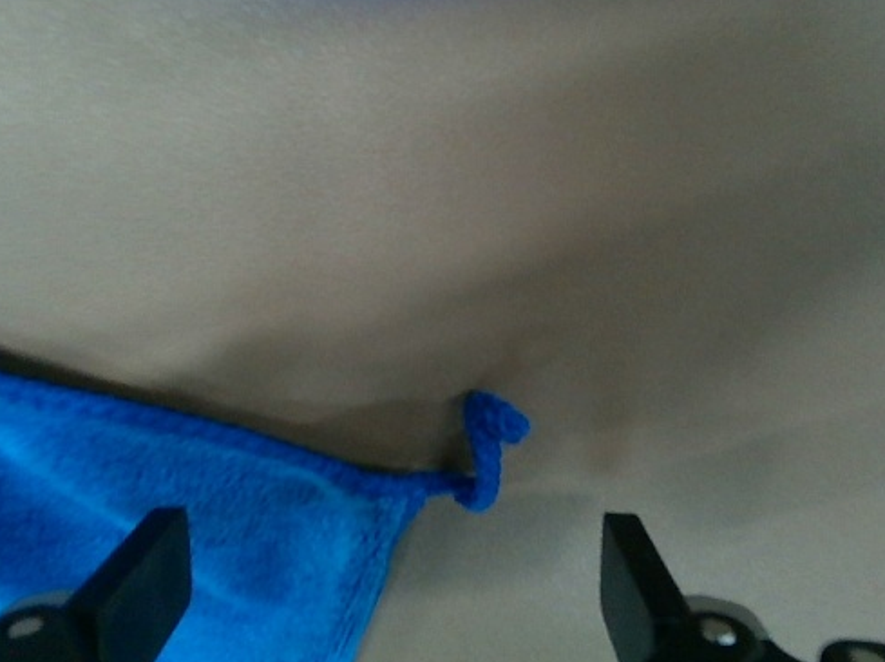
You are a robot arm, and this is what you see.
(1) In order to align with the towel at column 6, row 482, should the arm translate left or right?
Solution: Left
